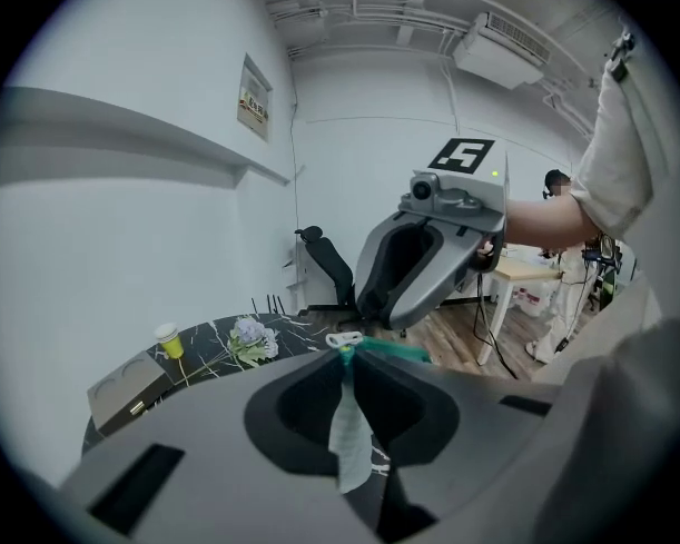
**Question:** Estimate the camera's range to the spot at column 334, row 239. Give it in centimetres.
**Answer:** Close to 176.1 cm.

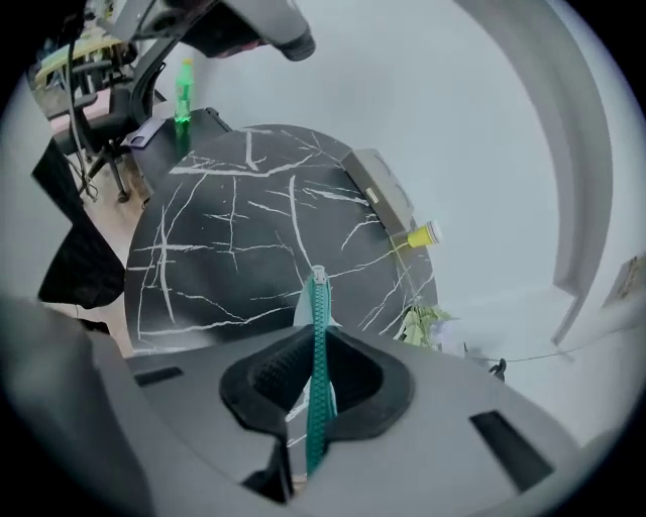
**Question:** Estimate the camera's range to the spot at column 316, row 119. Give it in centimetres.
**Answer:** Close to 46.5 cm.

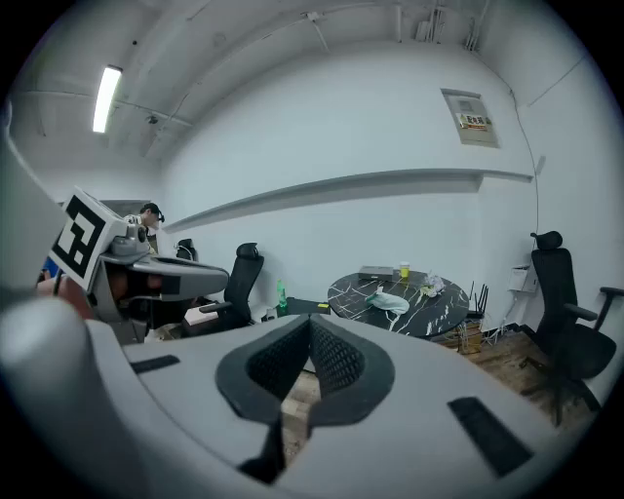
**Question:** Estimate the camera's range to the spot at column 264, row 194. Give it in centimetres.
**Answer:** Close to 132.7 cm.

